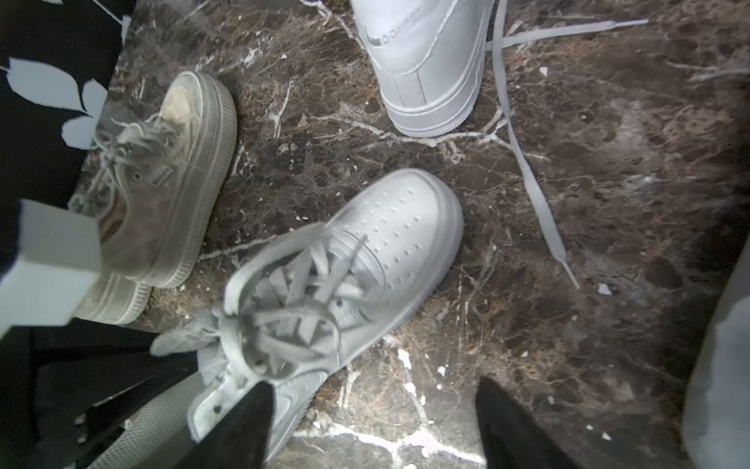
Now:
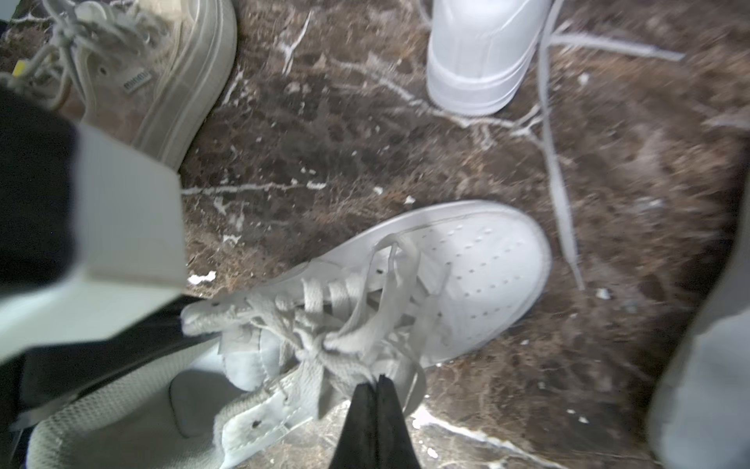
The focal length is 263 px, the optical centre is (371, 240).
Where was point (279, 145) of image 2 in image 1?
[277, 201]
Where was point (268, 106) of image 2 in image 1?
[265, 169]
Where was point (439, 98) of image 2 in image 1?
[401, 128]
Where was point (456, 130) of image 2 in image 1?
[425, 152]
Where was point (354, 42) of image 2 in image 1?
[327, 97]
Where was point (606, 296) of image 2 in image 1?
[609, 291]
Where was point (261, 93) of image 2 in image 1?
[259, 159]
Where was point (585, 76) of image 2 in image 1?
[545, 68]
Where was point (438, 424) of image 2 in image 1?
[447, 451]
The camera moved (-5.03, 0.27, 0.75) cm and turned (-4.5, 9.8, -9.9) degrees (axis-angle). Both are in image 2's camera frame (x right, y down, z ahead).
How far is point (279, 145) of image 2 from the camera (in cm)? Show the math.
Same point in image 1: (277, 201)
Lens distortion: small
Corrected for the turn = (277, 201) rotated by (4.5, -9.8, 9.9) degrees = (231, 154)
Disparity in x = 231 − 279 = -48 px
Pixels from centre = 231 − 371 = -140 px
Depth = (focal length × move right − pixels from centre × move ahead) / disparity = (263 × (-5.03) − (-140) × 0.75) / (-48) = (-1322.89 − (-105)) / (-48) = -1217.89 / (-48) = 25.4 cm
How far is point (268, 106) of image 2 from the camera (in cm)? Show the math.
Same point in image 1: (265, 169)
Lens distortion: small, but non-square pixels can throw off triangulation
Estimated depth ≈ 26.5 cm
